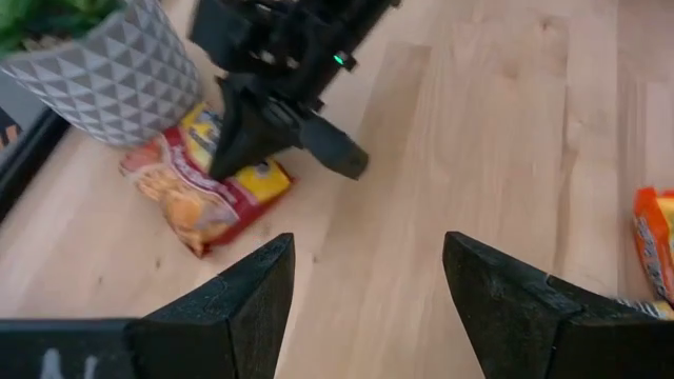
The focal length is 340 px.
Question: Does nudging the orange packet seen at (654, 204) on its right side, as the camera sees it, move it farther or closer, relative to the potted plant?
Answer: Closer

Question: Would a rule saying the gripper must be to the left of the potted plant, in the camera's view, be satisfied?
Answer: No

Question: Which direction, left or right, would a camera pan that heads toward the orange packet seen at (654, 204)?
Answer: Right

